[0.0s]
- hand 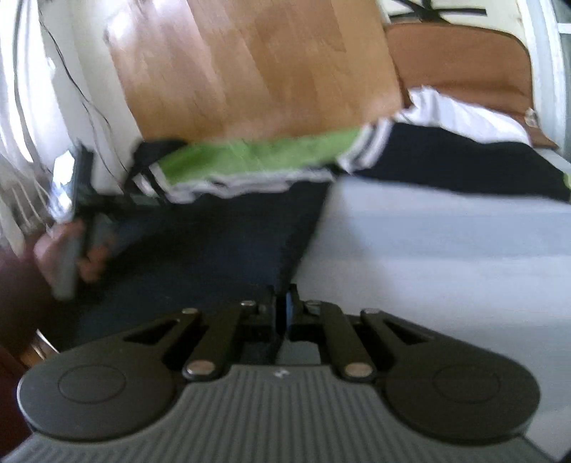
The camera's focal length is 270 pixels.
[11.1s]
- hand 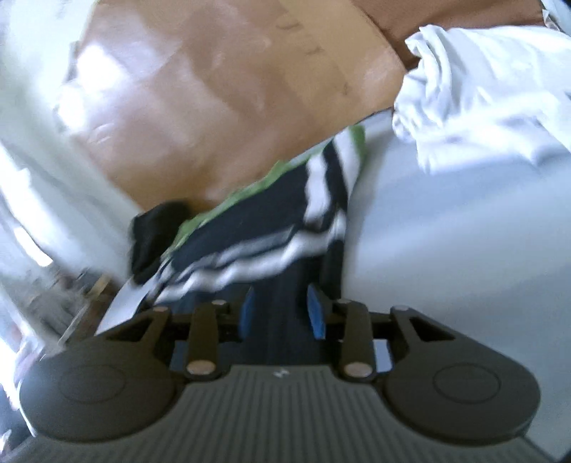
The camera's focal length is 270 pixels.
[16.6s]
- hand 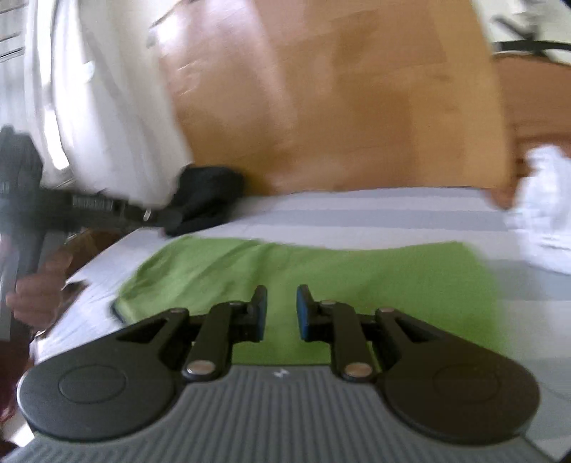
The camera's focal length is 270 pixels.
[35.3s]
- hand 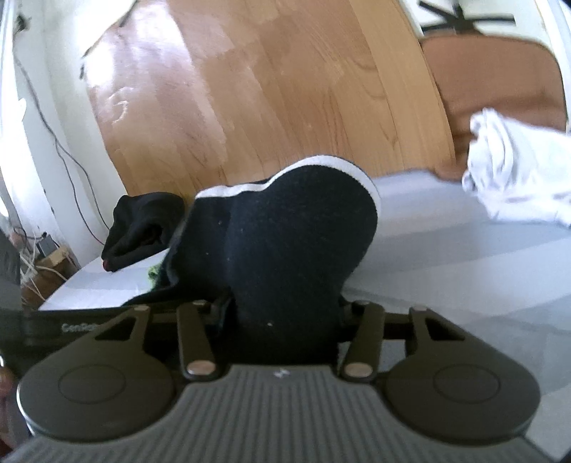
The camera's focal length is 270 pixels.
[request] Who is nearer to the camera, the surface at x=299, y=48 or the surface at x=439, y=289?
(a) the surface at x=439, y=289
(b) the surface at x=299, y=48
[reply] a
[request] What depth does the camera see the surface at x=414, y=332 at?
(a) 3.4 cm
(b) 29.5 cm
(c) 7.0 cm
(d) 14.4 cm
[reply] c
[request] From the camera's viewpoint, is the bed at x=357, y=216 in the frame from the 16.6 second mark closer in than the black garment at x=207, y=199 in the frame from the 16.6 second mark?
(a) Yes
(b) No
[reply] a
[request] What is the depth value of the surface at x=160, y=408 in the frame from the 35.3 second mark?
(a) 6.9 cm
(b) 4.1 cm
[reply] b
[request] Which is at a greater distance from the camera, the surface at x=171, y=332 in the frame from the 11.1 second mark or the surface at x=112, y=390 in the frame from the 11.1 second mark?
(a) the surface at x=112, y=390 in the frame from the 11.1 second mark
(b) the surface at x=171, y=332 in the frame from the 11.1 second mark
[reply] b
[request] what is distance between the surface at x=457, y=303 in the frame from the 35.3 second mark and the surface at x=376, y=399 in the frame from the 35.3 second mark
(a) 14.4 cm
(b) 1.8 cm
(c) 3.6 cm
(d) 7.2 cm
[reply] a
